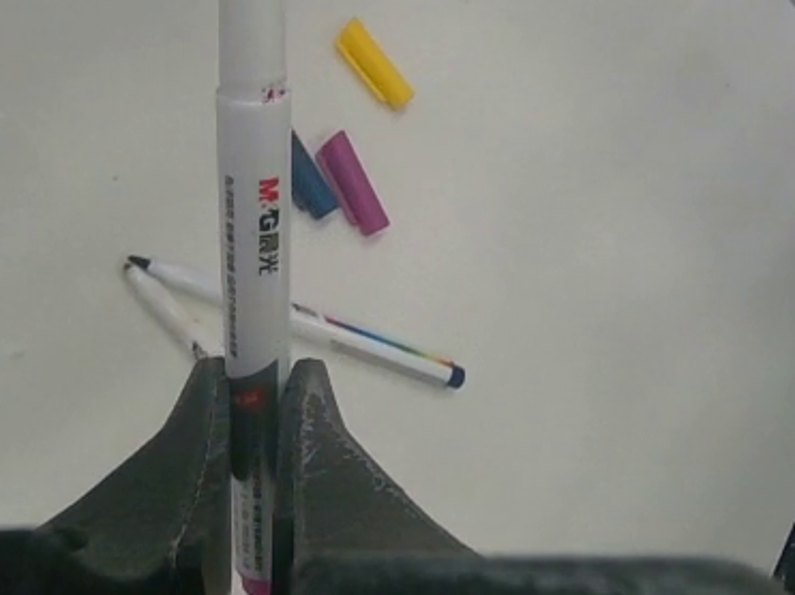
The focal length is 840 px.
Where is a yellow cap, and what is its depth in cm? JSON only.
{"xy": [356, 43], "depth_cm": 34.4}
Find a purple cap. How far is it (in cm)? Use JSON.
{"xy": [337, 157], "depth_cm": 32.0}
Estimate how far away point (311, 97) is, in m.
0.333
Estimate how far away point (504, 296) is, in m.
0.352
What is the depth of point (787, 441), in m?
0.420
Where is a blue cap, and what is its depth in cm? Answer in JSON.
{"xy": [313, 197], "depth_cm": 30.9}
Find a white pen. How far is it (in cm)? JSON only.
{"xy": [251, 101], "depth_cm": 10.4}
